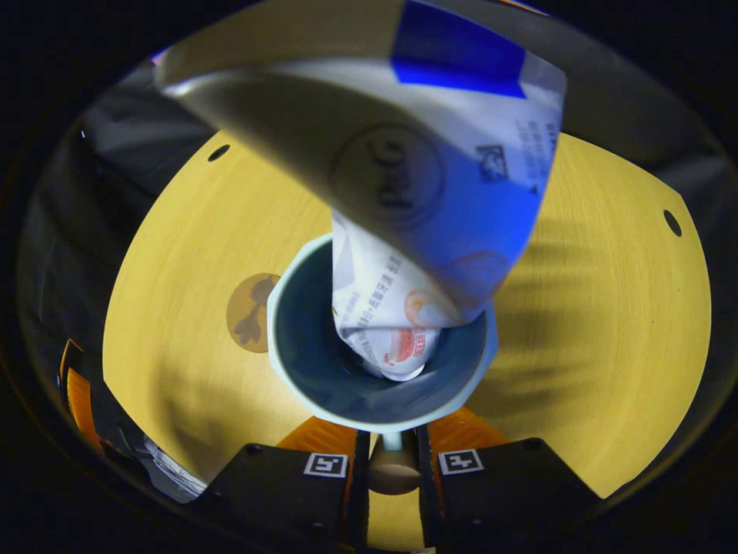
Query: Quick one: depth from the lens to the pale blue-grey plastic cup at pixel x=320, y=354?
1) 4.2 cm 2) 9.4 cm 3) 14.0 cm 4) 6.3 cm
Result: 2
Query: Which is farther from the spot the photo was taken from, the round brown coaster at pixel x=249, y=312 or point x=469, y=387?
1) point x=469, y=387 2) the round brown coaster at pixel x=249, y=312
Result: 2
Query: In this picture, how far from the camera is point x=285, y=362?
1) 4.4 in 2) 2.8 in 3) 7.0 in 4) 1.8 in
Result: 2
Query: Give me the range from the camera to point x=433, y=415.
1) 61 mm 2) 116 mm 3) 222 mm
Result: 1
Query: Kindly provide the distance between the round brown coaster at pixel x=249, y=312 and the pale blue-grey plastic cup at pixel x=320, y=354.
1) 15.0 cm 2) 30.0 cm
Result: 1
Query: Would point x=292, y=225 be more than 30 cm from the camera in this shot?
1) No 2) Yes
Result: 1
